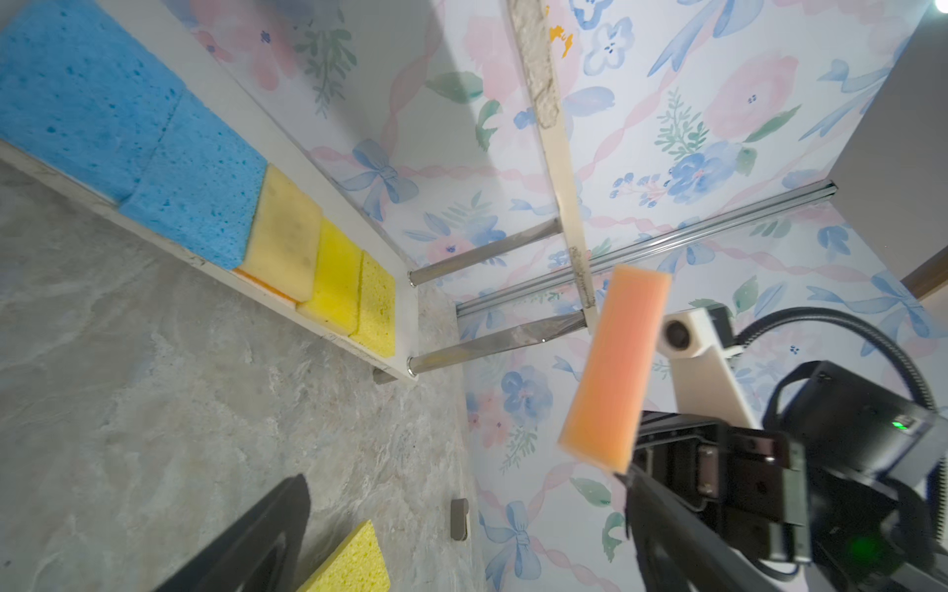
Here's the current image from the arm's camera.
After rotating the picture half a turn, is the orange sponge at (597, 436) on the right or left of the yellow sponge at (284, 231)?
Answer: left
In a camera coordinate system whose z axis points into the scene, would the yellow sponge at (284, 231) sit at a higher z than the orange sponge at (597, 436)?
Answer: yes
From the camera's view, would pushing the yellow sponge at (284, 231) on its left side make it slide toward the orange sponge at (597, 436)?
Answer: yes
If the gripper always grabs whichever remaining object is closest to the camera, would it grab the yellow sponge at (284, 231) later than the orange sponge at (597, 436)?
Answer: yes
